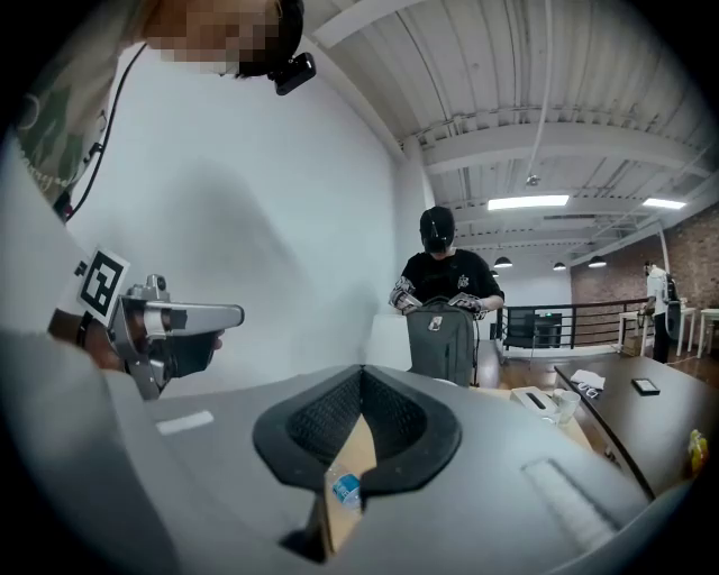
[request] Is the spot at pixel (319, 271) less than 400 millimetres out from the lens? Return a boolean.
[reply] false
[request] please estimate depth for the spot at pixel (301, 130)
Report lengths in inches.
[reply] about 23.4 inches
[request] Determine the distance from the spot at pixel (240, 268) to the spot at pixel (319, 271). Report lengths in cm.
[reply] about 31.9 centimetres
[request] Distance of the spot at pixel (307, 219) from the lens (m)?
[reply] about 0.647 metres
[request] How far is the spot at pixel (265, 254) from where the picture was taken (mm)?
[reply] about 501 millimetres
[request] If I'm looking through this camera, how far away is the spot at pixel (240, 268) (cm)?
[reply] about 43.3 centimetres
